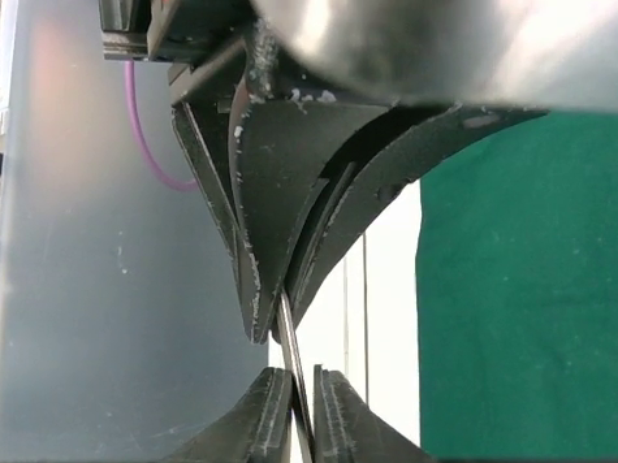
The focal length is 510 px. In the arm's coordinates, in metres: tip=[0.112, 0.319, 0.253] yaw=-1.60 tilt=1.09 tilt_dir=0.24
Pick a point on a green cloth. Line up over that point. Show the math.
Green cloth: at (571, 249)
Spot straight below the gripper: (459, 381)
Offset right in the picture ≈ 0.078 m
Offset up in the picture ≈ 0.089 m
Picture right, in the arm's axes = (cos(yaw), sin(yaw)) = (cos(-1.60), sin(-1.60)) = (-0.029, -1.000)
Picture up, in the arm's axes = (-sin(yaw), cos(yaw)) = (1.000, -0.029)
Move = offset right × picture right + offset up × picture up = 0.078 × (-0.029, -1.000) + 0.089 × (1.000, -0.029) = (0.087, -0.081) m
New position = tip + move = (0.112, 0.319) + (0.087, -0.081) = (0.199, 0.238) m
Length of the move = √(0.087² + (-0.081)²) = 0.119 m
Lined up already (within 0.02 m)? 0.119 ≥ 0.02, so no
